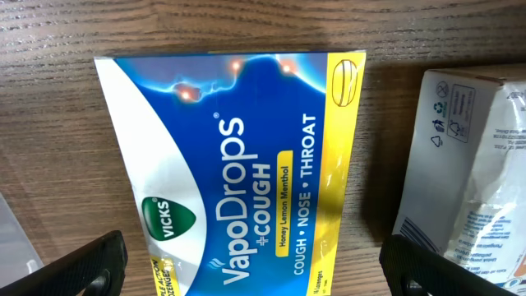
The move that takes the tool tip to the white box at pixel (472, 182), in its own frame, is 2.9 inches to the right, 0.8 inches up and 0.3 inches forward.
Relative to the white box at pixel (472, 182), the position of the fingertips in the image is lower.
